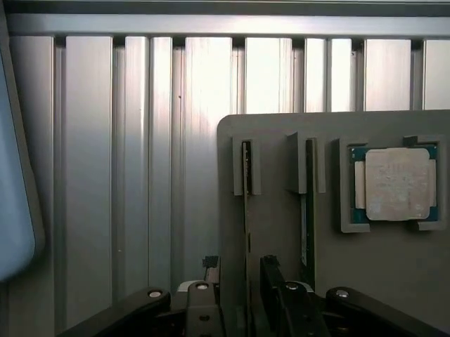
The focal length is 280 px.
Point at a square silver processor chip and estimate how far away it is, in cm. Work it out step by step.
Location: (397, 172)
Edges: (397, 148), (398, 220)
Apparent size = √((398 − 397)² + (220 − 148)²) = 72 px
True size ≈ 4.3 cm
Distance from the camera = focal length × true size ÷ apparent size = 280 × 4.3 ÷ 72 = 16.7 cm
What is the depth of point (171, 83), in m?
0.183
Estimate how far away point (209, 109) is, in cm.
18.2
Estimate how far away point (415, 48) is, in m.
0.185
